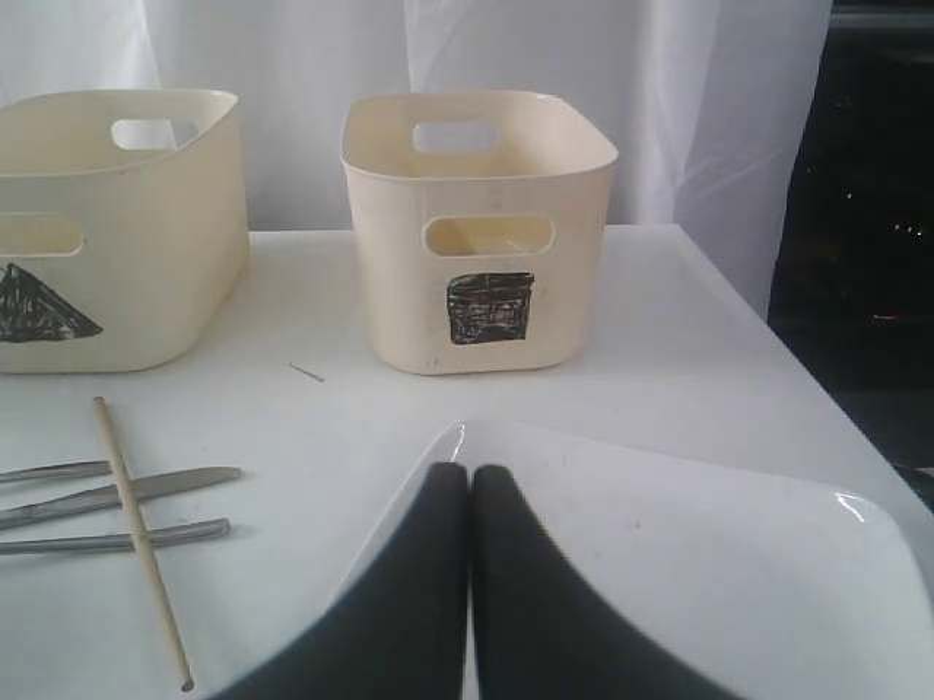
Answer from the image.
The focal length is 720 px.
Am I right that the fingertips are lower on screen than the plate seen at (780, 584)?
no
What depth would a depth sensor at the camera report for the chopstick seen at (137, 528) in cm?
34.6 cm
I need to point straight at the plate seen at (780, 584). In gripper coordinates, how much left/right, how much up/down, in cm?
right 14.1 cm, down 14.6 cm
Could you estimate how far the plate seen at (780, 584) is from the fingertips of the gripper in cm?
25.6 cm
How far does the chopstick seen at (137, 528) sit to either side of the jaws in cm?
left 15.3 cm
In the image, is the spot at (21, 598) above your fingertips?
no
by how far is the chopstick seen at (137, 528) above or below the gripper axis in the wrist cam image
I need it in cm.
down 14.1 cm
